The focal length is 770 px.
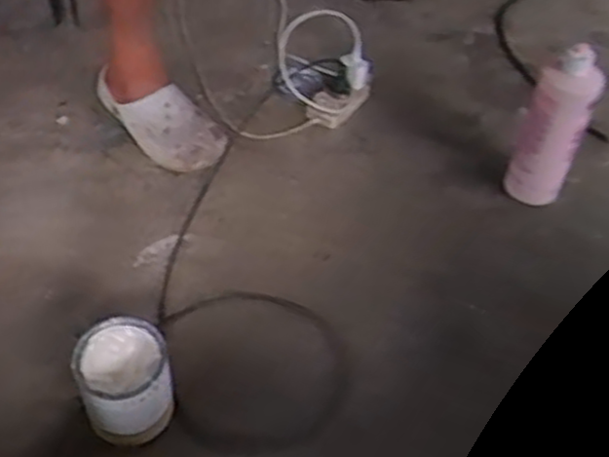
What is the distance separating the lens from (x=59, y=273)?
3.402 feet

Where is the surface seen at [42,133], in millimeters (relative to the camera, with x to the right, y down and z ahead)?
(-415, -150, 1200)

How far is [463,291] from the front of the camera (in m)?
1.054

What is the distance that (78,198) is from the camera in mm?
1127

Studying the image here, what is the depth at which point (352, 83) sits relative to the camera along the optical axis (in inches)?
50.07

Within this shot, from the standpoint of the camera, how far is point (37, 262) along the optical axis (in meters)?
1.046

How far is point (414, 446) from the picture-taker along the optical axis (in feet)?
2.923

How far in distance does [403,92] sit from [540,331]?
20.14 inches

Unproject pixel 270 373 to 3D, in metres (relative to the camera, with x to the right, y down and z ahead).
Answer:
(-0.043, 0.180, 0.959)

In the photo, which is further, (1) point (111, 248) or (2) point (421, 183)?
(2) point (421, 183)

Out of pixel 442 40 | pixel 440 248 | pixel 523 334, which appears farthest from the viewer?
pixel 442 40

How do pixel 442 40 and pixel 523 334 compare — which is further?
pixel 442 40

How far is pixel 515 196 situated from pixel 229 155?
44.3 centimetres

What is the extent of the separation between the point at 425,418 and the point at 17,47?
947 millimetres

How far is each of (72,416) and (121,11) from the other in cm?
55.7

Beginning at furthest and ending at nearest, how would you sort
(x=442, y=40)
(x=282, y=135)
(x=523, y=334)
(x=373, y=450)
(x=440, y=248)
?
1. (x=442, y=40)
2. (x=282, y=135)
3. (x=440, y=248)
4. (x=523, y=334)
5. (x=373, y=450)

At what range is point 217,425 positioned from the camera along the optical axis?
90.7 centimetres

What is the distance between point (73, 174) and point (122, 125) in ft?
0.374

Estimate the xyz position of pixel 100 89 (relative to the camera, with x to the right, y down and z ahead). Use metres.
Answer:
(-0.328, -0.224, 1.221)

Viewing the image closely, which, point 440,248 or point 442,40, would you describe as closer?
point 440,248

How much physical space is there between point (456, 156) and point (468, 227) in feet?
0.517

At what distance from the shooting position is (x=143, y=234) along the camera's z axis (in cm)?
108.3

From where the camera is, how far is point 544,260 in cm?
109.5
